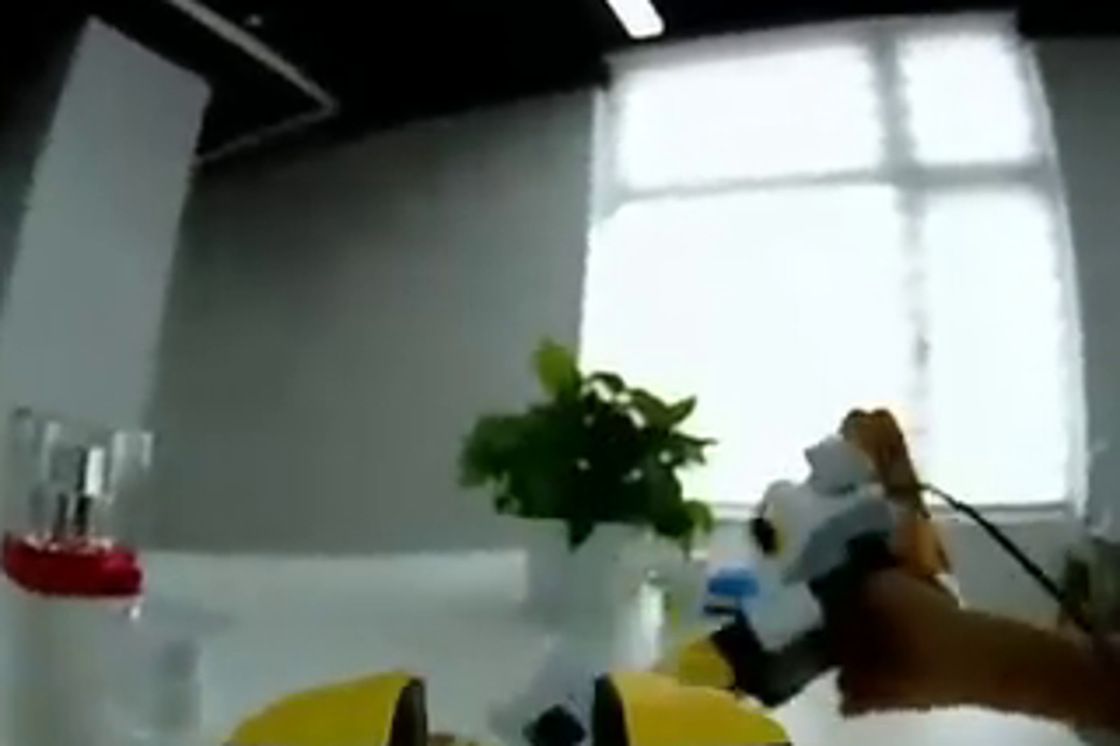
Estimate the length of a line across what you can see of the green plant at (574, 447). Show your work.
Physical size ≈ 29.9 cm
Opposite edges: (495, 414), (685, 494)
Apparent size = √((685 − 495)² + (494 − 414)²) = 206 px
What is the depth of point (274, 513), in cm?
310.0
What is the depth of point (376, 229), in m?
3.245
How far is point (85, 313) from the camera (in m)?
2.597
